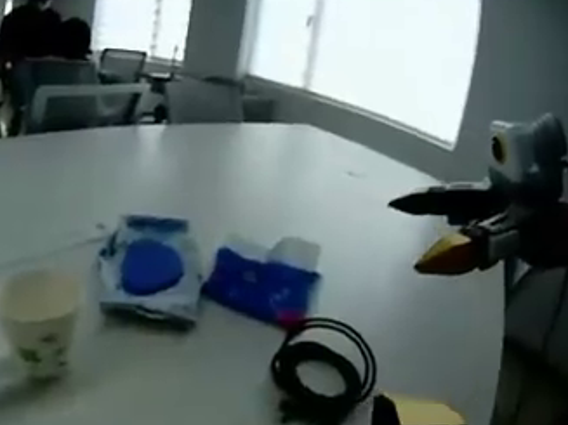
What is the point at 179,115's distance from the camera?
142.8cm

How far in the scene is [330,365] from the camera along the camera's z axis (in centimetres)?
36.9

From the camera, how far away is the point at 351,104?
8.247ft

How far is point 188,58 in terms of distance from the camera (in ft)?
10.789

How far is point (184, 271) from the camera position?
1.384ft

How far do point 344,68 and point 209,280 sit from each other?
7.875 ft

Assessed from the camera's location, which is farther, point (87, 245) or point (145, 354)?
point (87, 245)

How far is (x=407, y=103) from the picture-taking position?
7.425 feet

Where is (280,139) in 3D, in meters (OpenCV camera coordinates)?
(-0.006, -0.231, 1.169)

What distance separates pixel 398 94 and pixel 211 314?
2.264 metres

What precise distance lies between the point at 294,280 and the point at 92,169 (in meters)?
0.485

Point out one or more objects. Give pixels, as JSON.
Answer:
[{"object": "windows", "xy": [369, 4]}]

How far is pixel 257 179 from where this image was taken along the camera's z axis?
2.633ft

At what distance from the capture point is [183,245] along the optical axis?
1.535 ft

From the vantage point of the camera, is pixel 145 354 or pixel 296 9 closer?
pixel 145 354

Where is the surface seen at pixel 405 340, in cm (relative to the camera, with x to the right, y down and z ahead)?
(16.3, 15.6, 43.3)

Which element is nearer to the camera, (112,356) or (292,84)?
(112,356)

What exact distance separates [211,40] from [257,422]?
11.024 ft
